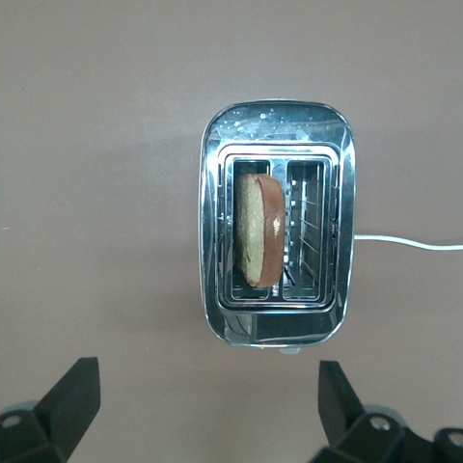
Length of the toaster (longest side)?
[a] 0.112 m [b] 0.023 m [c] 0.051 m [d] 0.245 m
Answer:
[d] 0.245 m
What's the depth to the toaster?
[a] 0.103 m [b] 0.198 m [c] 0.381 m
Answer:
[c] 0.381 m
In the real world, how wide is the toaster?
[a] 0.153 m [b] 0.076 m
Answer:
[a] 0.153 m
